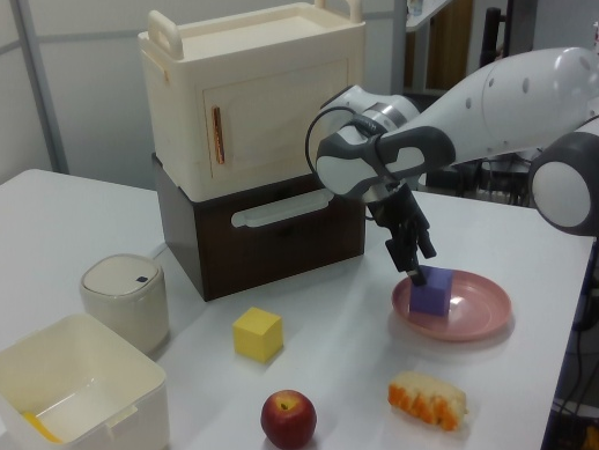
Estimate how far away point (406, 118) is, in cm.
102.8
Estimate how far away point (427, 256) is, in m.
1.26
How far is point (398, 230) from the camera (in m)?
1.17
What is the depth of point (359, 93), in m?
1.09
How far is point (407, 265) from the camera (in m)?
1.16
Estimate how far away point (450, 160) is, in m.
0.87
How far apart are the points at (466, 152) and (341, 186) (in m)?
0.21
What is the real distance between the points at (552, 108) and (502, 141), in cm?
8.3
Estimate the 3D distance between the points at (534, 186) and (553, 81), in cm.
11.5
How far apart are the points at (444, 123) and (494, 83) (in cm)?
7.7
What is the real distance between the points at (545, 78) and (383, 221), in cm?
46.1
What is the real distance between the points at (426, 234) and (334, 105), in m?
0.30
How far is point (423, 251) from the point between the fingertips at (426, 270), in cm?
4.6
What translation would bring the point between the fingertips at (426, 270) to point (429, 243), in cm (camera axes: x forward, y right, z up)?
2.0, 1.2, 4.7
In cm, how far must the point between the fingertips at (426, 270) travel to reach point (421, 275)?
5.3
